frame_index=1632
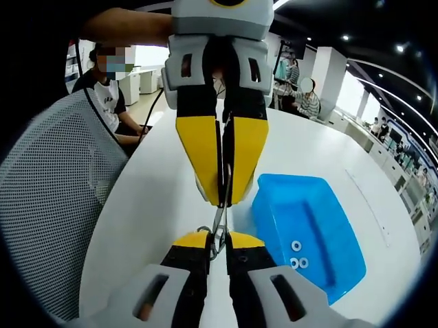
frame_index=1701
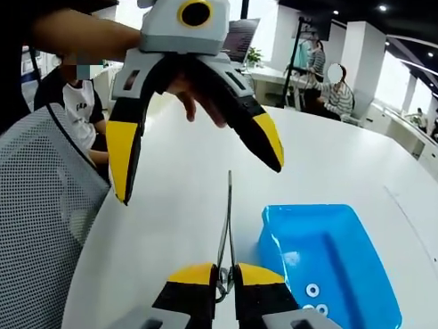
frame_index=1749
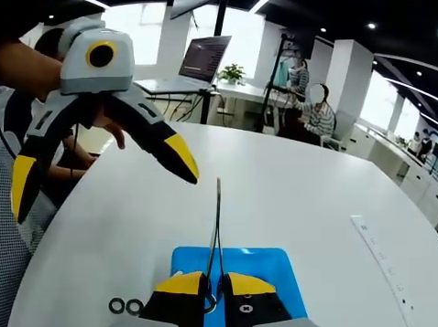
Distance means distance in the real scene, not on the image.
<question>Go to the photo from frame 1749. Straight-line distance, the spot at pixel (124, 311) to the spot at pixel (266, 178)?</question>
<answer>distance from the spot at pixel (124, 311) to the spot at pixel (266, 178) is roughly 14.9 inches</answer>
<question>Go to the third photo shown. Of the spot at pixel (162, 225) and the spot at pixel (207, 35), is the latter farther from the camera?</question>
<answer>yep</answer>
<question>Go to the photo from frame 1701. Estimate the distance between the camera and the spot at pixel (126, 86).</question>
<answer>By my estimate, the spot at pixel (126, 86) is 4.6 inches from the camera.</answer>
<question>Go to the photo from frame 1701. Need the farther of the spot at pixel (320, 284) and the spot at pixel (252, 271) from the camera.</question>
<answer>Given the spot at pixel (320, 284) and the spot at pixel (252, 271), the farther one from the lens is the spot at pixel (320, 284).</answer>
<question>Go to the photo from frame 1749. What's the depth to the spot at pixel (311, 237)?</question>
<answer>Measured from the camera, the spot at pixel (311, 237) is 11.2 inches away.</answer>
